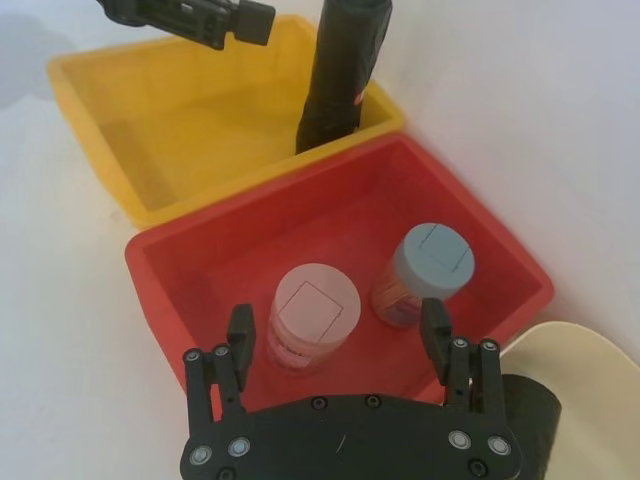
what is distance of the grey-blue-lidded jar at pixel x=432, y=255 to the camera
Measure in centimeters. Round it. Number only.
25
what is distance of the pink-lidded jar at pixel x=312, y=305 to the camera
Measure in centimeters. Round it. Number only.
22
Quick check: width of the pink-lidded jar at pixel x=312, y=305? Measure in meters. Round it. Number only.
0.07
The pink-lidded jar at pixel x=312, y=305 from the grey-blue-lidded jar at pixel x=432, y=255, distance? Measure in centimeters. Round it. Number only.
9
